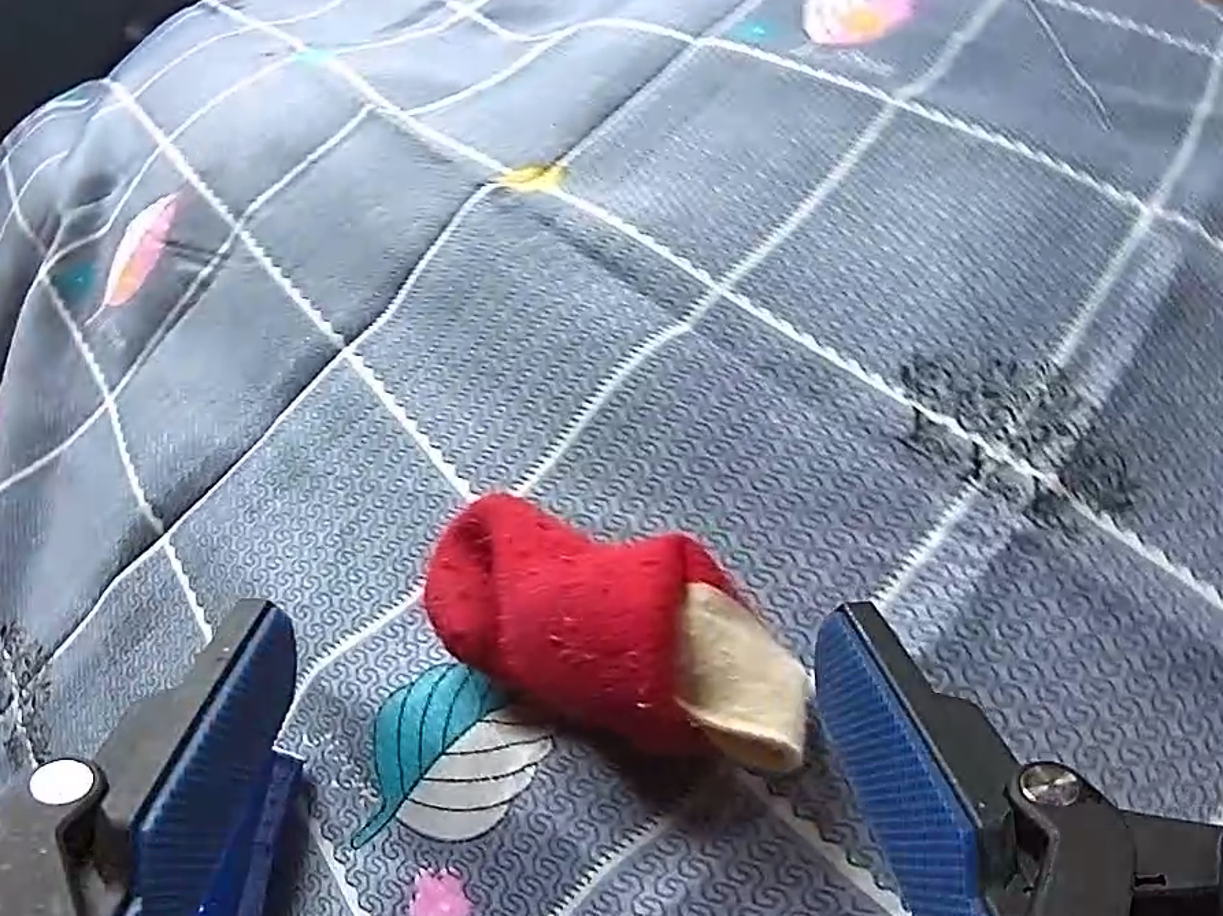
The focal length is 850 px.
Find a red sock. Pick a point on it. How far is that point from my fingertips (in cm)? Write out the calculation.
Where the fingertips would meet: pixel (557, 615), depth: about 12.9 cm
Red sock: pixel (562, 615), depth: about 17.9 cm
Ahead = object depth - fingertip depth = 17.9 - 12.9 = 5.0 cm
Right of the fingertips: about 0.1 cm
Down from the fingertips: about 1.4 cm
Total distance = sqrt(ahead^2 + right^2 + down^2) = sqrt(5.0^2 + 0.1^2 + 1.4^2) = 5.2 cm
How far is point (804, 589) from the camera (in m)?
0.203
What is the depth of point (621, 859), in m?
0.177
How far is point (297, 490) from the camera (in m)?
0.289
